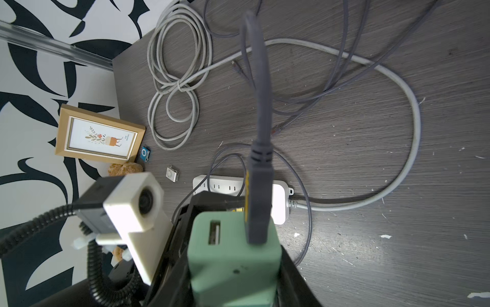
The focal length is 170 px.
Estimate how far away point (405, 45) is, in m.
0.238
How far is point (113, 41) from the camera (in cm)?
54.9
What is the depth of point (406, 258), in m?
0.257
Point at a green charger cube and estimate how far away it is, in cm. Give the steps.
Pixel: (233, 269)
Opposite edges: (187, 259), (280, 259)
Size in the image = 280 − 187 = 93 px
Actual size ≈ 3.8 cm
Depth = focal length × actual size / size in the image = 170 × 3.8 / 93 = 6.9 cm
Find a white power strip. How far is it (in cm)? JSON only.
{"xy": [223, 184], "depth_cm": 38.1}
